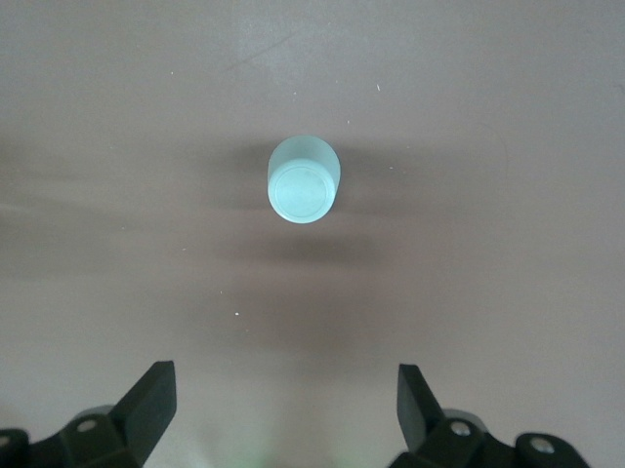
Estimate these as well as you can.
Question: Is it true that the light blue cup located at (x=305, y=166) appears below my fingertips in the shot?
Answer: No.

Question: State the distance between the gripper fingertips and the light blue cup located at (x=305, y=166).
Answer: Roughly 7.2 in.

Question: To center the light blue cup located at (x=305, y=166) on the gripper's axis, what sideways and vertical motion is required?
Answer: 0.2 in to the right / 3.9 in up.

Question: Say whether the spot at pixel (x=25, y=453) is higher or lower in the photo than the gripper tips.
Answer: Lower.

